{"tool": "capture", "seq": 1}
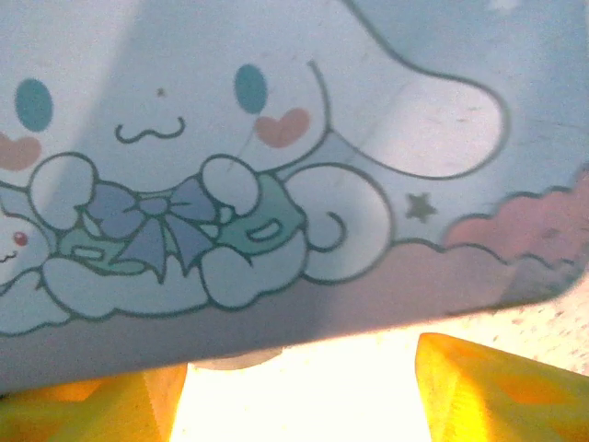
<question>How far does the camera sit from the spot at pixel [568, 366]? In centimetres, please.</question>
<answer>15.7</answer>
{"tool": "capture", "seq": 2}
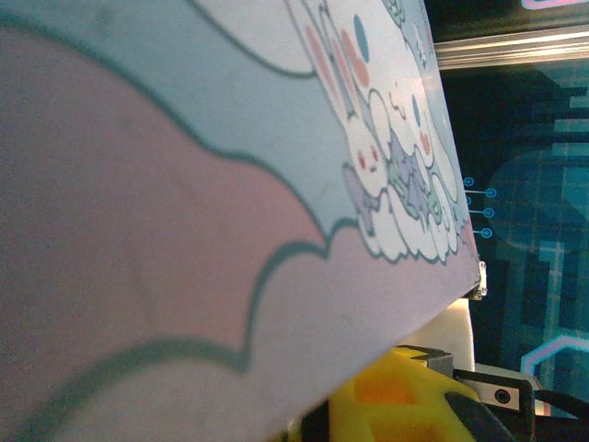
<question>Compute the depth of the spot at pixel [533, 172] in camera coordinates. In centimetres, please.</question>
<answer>61.6</answer>
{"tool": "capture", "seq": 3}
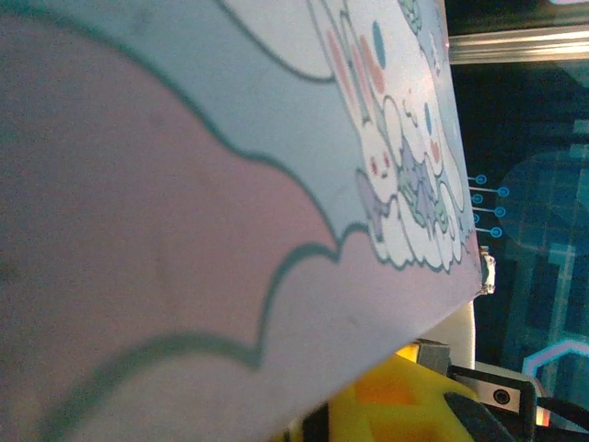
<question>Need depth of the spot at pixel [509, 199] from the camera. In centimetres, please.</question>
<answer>62.2</answer>
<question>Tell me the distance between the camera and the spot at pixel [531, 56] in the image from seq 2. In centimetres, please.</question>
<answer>63.8</answer>
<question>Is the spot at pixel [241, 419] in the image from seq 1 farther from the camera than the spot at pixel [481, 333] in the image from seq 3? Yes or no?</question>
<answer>no</answer>
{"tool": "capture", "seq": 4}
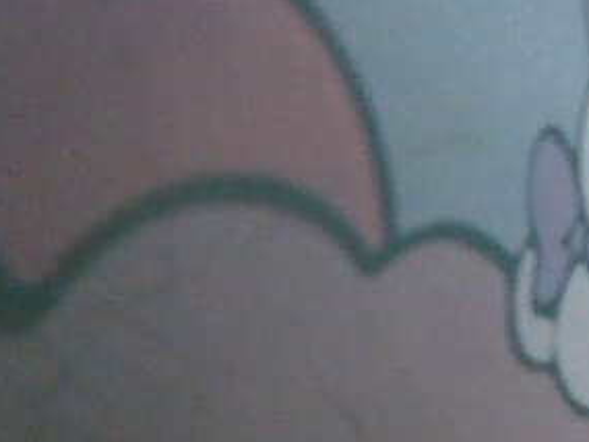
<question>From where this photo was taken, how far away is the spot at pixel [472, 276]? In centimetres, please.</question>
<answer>4.5</answer>
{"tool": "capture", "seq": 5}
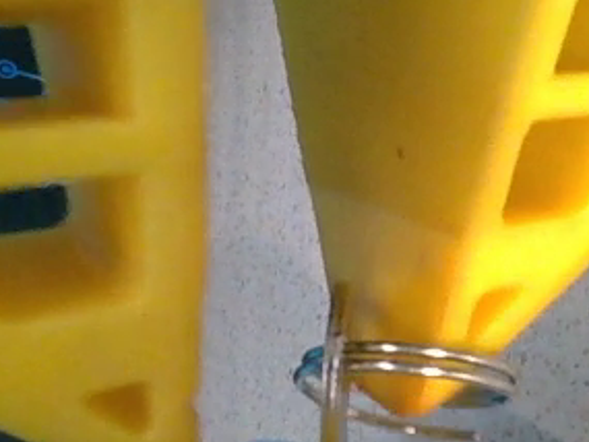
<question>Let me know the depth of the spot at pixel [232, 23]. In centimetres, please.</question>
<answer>58.8</answer>
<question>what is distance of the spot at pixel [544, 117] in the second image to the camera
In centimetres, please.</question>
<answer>62.6</answer>
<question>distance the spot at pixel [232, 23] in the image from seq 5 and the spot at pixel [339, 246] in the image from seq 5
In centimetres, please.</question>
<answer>52.7</answer>
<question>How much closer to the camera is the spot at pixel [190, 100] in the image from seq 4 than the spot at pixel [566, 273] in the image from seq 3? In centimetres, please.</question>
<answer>52.7</answer>
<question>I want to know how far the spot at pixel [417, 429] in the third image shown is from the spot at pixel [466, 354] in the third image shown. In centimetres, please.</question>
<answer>12.8</answer>
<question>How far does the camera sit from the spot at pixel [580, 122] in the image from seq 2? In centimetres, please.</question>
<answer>60.0</answer>
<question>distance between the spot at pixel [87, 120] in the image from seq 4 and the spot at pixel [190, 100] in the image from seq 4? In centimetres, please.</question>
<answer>0.5</answer>
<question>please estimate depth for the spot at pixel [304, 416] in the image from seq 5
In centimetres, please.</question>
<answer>39.4</answer>
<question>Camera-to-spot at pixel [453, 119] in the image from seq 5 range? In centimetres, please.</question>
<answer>6.2</answer>
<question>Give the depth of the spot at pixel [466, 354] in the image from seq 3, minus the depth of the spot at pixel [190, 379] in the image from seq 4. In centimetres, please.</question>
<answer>12.4</answer>
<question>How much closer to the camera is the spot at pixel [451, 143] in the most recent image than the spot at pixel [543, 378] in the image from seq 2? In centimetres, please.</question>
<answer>49.1</answer>
